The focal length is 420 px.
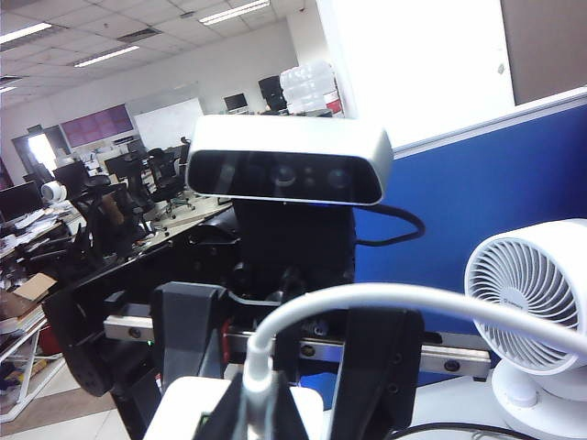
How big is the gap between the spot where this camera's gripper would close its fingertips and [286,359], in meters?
0.092

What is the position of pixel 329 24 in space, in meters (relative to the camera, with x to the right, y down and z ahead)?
(0.141, -0.883, 1.901)

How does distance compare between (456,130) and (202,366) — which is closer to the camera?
(202,366)

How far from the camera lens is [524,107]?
2.178 feet

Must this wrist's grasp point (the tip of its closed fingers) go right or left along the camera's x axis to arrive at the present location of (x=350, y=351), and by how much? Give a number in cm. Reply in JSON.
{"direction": "right", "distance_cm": 2.9}

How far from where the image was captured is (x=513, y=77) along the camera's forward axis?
6.461ft

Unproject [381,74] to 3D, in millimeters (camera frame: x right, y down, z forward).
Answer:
(375, -656, 1904)

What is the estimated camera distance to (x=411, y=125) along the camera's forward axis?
194.9cm

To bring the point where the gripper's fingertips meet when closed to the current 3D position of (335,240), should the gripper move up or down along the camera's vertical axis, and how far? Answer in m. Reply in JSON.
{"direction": "up", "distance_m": 0.028}

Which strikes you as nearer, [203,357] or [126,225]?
[203,357]

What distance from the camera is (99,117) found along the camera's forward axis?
19.627 feet

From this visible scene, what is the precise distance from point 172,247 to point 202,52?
6.162 metres

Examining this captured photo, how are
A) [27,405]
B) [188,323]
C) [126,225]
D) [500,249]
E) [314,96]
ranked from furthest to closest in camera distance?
[126,225] > [27,405] > [314,96] > [500,249] > [188,323]

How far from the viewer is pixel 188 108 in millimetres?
5888

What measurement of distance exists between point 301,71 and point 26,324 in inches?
87.34

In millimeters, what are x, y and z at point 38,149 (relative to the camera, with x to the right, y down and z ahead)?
(-3502, -928, 5652)

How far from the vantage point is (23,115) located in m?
6.033

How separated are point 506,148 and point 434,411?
0.444m

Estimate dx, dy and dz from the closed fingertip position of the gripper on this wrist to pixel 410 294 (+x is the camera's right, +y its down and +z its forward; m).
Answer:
(0.035, -0.019, 0.003)

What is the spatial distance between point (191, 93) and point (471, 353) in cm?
629.3

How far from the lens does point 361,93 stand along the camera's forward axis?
6.285 feet

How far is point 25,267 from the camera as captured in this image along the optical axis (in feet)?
10.453

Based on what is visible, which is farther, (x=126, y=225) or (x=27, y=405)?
(x=126, y=225)

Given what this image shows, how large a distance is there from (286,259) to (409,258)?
0.550 metres

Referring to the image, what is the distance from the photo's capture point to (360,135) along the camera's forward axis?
0.485 ft

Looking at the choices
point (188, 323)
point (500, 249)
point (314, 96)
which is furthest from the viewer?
point (314, 96)

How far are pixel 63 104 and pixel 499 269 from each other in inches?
264.65
